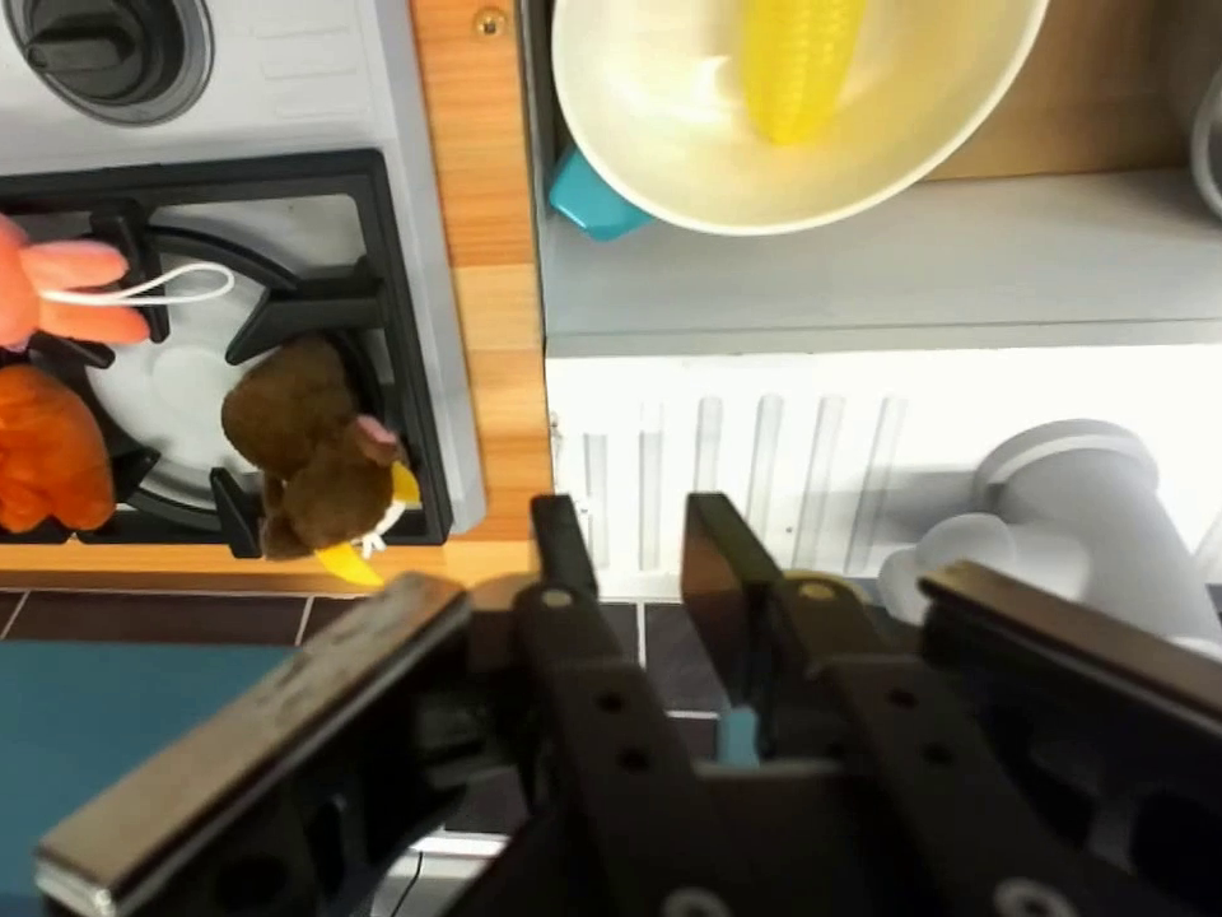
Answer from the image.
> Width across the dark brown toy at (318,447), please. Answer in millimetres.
38 millimetres
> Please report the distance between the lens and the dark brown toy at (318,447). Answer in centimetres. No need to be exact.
25 centimetres
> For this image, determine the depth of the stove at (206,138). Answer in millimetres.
236 millimetres
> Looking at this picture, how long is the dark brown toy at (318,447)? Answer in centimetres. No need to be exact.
6 centimetres
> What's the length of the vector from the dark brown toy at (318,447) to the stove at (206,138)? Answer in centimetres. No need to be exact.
8 centimetres
